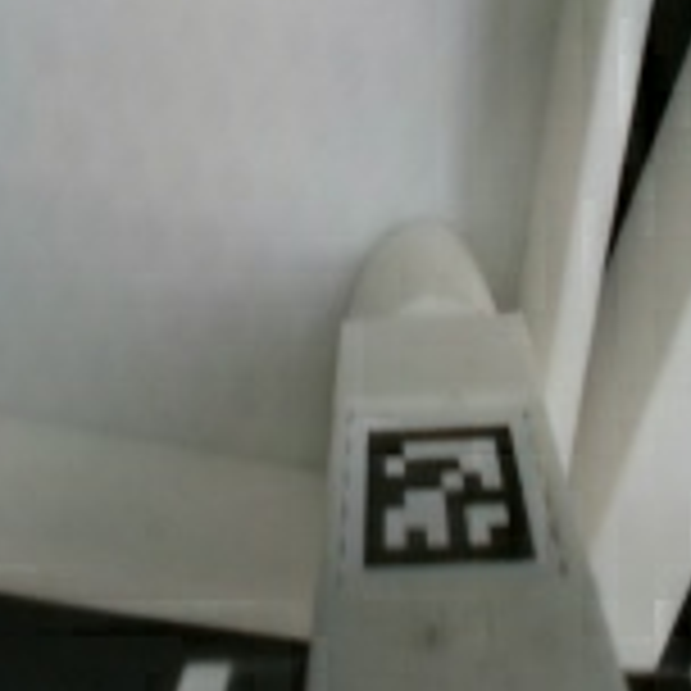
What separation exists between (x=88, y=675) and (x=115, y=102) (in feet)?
0.25

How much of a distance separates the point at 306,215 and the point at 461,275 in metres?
0.03

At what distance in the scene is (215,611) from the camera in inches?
5.34

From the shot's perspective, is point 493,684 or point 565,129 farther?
point 565,129

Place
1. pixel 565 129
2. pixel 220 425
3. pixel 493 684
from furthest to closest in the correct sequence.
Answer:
pixel 220 425, pixel 565 129, pixel 493 684

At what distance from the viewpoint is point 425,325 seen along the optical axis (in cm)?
10.4

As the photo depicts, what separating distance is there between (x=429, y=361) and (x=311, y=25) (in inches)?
2.23

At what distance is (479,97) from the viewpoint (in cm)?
14.1

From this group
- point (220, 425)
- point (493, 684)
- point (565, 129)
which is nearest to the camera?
point (493, 684)

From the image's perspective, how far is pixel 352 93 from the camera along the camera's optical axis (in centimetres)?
14.1

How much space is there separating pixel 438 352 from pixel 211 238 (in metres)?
0.06

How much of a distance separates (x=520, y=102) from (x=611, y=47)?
0.03m

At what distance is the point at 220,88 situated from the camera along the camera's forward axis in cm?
14.2

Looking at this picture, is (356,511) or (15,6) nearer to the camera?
(356,511)

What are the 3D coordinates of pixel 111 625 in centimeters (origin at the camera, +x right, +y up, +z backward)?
(-5.3, -3.6, -17.0)

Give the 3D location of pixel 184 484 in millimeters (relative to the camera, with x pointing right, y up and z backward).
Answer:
(-33, -16, -152)

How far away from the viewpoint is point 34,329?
153mm

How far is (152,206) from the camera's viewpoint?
0.482ft

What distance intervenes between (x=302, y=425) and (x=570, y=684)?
3.79 inches

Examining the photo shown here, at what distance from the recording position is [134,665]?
172 millimetres

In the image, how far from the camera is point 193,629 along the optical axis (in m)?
0.17

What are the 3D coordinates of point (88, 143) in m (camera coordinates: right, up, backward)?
(-0.049, 0.022, -0.144)
